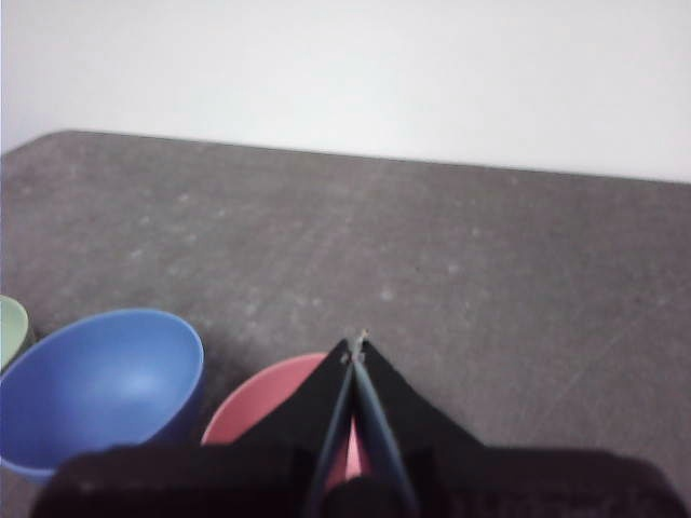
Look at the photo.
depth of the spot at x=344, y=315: 503 mm
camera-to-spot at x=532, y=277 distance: 537 mm
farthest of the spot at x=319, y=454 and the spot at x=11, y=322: the spot at x=11, y=322
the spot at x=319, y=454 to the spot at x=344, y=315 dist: 425 mm
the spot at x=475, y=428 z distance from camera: 391 mm
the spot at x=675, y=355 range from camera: 441 mm
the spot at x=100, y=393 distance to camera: 409 mm
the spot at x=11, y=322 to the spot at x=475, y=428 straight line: 408 mm
